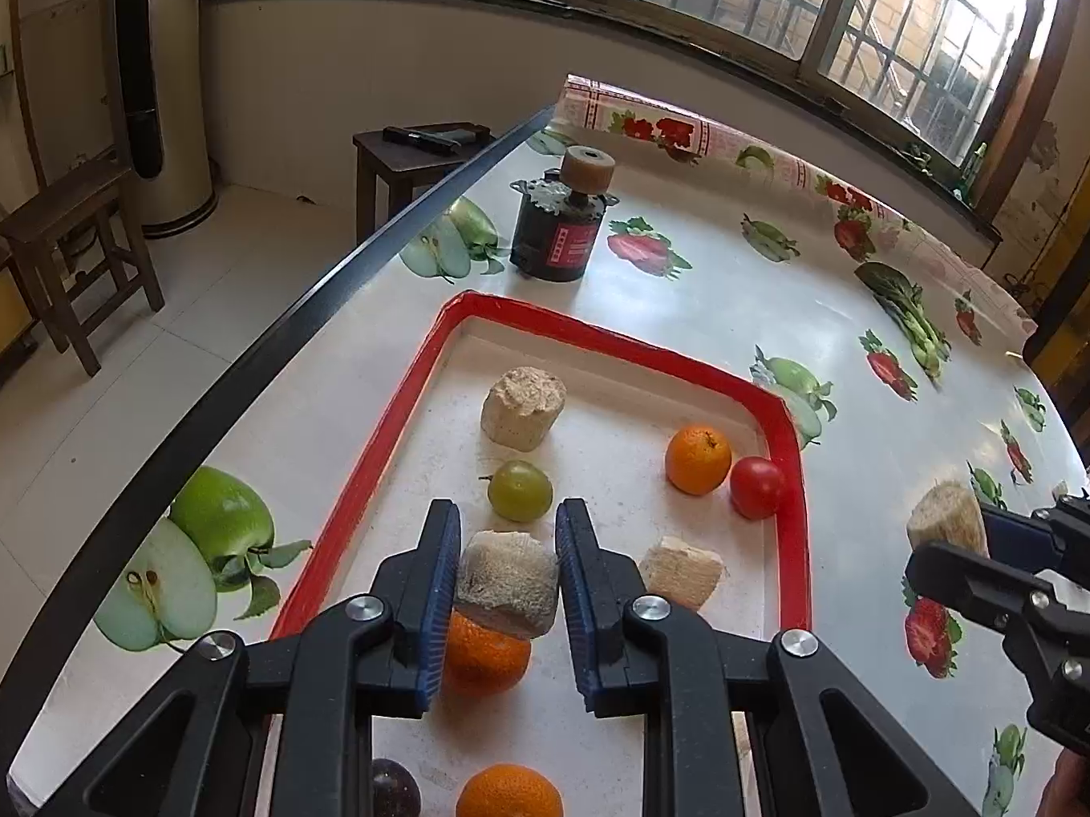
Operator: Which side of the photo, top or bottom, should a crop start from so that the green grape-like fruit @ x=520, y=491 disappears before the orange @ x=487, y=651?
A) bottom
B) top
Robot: B) top
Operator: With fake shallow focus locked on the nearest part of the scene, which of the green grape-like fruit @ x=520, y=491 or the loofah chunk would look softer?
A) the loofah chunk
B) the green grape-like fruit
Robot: B) the green grape-like fruit
